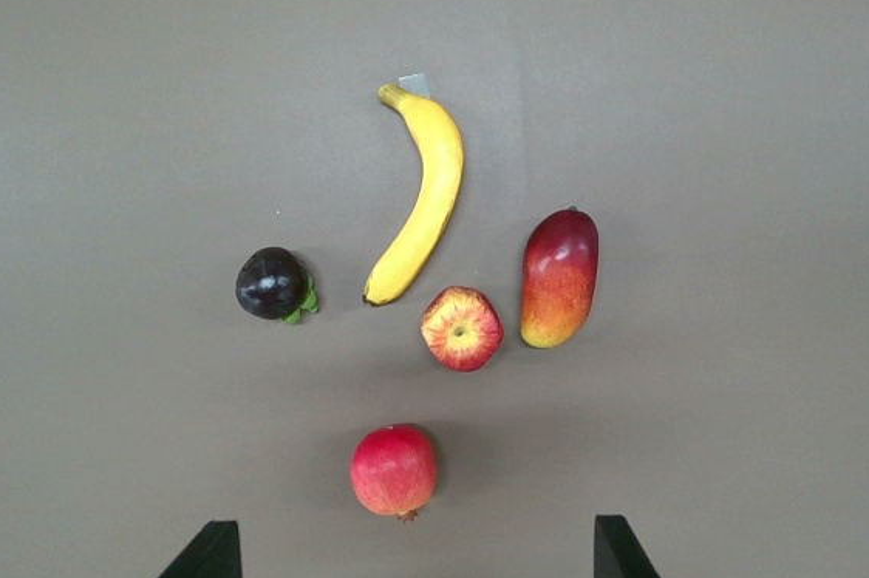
If this photo were flipped upside down, would the banana at (435, 135) appear above the apple at (460, 322)?
=> No
If the photo is trimmed a little at a time from the top, which of the apple at (460, 322) or the banana at (435, 135) gets cut off first?
=> The banana
